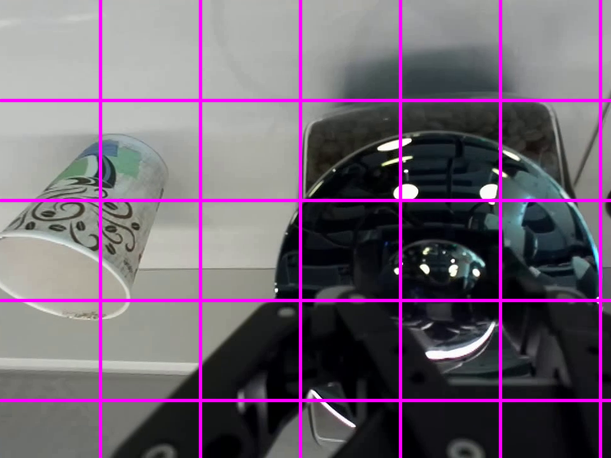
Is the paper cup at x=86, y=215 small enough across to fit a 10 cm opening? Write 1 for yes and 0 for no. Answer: 1
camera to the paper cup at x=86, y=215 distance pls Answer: 28.6 cm
